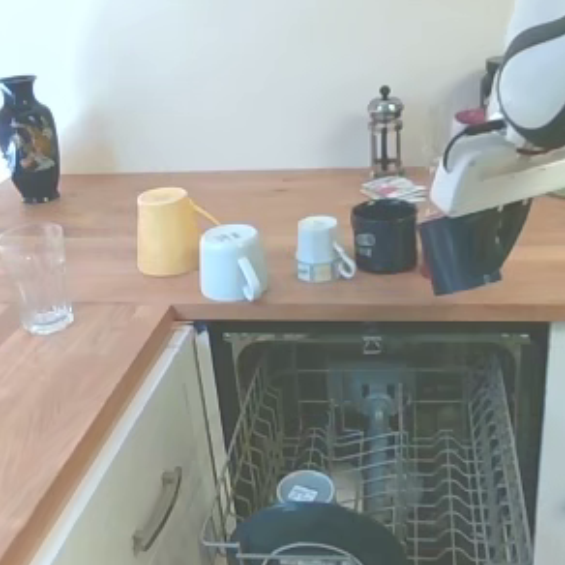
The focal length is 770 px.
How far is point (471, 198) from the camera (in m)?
0.793
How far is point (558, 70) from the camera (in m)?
0.602
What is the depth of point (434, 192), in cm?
80.1
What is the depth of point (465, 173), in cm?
76.8
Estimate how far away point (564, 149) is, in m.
0.827
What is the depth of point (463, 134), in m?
0.758
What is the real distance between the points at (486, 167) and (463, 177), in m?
0.031
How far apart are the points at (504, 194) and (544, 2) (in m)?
0.202
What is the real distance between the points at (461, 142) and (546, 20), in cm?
13.5
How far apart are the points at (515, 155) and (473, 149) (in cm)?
5.9
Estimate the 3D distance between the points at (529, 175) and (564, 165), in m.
0.050
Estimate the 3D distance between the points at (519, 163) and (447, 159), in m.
0.090
